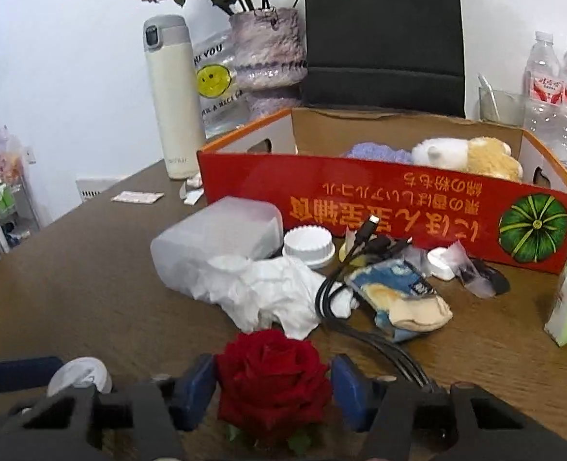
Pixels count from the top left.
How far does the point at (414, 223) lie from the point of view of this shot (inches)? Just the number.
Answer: 10.4
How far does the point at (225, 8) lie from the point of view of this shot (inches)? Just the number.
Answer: 21.8
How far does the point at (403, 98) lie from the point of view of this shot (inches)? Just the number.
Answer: 19.9
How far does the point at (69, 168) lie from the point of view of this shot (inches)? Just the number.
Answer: 47.2
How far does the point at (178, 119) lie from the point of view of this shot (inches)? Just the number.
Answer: 17.7
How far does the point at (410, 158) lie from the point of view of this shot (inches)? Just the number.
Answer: 17.1
